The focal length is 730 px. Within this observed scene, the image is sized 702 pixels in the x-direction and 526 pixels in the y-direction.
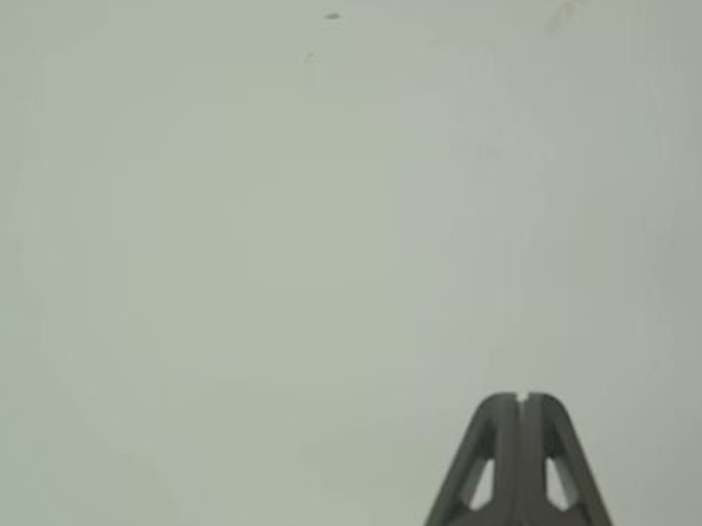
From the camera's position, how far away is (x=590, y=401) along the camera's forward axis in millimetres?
604

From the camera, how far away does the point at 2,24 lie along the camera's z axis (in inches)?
23.37

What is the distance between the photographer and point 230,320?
641 millimetres

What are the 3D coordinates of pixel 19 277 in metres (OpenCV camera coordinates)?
(-0.264, 0.016, 0.660)

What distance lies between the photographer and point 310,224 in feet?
1.97

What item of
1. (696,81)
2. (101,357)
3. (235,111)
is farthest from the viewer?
(101,357)

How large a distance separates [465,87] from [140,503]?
0.49 meters

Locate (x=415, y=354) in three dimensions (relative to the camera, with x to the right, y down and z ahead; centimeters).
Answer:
(5.2, 7.8, 62.0)

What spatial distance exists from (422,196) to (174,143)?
0.615 ft

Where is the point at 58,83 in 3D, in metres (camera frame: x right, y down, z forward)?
(-0.206, -0.127, 0.601)

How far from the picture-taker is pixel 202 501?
0.71 m

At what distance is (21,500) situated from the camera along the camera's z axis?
0.74m

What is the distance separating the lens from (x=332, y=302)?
24.35 inches

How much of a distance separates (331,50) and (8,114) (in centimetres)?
24.6

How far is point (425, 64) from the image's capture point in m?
0.54

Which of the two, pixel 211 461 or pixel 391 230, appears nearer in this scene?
pixel 391 230

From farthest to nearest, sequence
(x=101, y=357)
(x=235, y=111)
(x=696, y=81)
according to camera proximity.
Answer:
(x=101, y=357)
(x=235, y=111)
(x=696, y=81)

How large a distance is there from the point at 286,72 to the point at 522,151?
17.9 cm

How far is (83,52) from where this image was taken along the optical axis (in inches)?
23.20

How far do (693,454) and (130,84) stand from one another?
21.86 inches

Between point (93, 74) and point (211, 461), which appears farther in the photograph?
point (211, 461)

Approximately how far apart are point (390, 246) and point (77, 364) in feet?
0.97

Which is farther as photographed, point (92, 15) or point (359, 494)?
point (359, 494)
